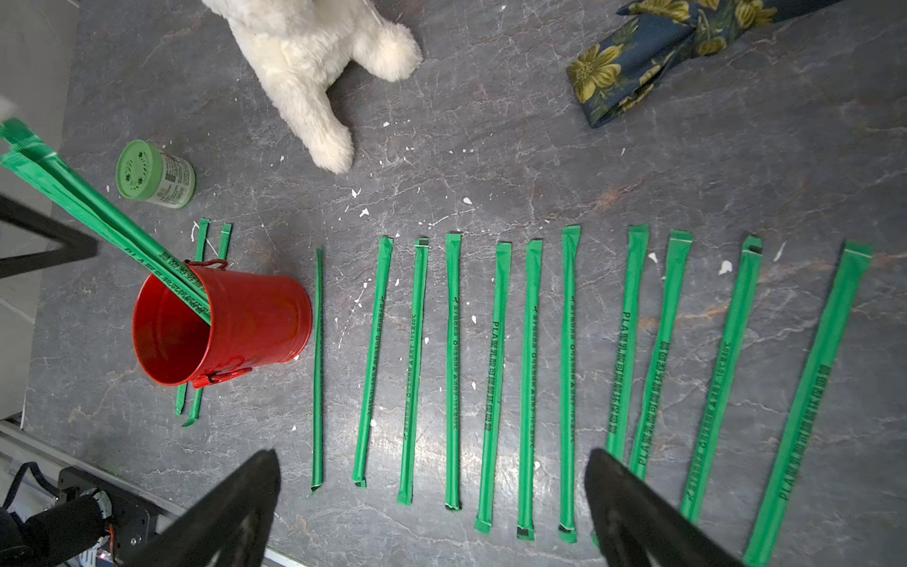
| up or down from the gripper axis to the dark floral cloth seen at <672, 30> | up |
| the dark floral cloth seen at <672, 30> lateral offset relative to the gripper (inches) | right by 6.7 |
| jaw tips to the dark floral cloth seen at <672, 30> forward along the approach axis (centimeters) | 22.3 |
